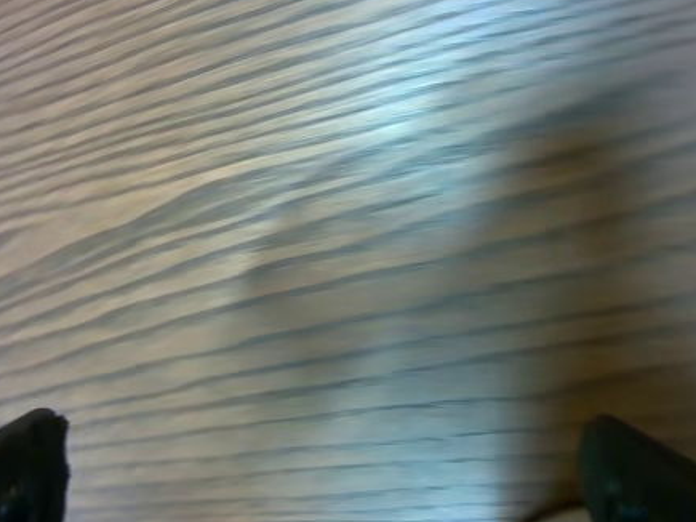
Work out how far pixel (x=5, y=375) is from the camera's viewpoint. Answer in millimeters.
Roughly 191 mm from the viewpoint.
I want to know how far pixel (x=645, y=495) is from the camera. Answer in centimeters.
Somewhere near 7.8 cm.
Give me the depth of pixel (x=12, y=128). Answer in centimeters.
About 16.4 cm from the camera.
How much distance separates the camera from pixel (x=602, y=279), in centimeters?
It's about 12.8 cm away.
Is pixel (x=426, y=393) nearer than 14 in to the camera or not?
yes
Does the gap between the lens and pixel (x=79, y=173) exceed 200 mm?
no
